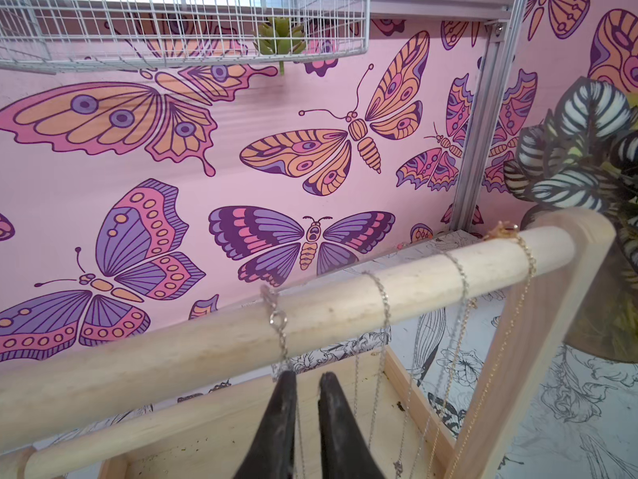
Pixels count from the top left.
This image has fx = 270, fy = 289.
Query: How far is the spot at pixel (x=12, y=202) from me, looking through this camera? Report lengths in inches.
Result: Approximately 11.7 in.
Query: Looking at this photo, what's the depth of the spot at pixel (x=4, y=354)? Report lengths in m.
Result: It's roughly 0.346 m from the lens.
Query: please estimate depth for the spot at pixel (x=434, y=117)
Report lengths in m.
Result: I'd estimate 0.531 m.
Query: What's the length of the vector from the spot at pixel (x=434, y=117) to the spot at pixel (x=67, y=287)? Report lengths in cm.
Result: Around 65.8 cm, point to point.
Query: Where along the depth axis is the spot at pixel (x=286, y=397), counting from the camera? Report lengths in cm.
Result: 8.0 cm, roughly.
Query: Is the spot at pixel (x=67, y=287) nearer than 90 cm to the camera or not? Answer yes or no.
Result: Yes.
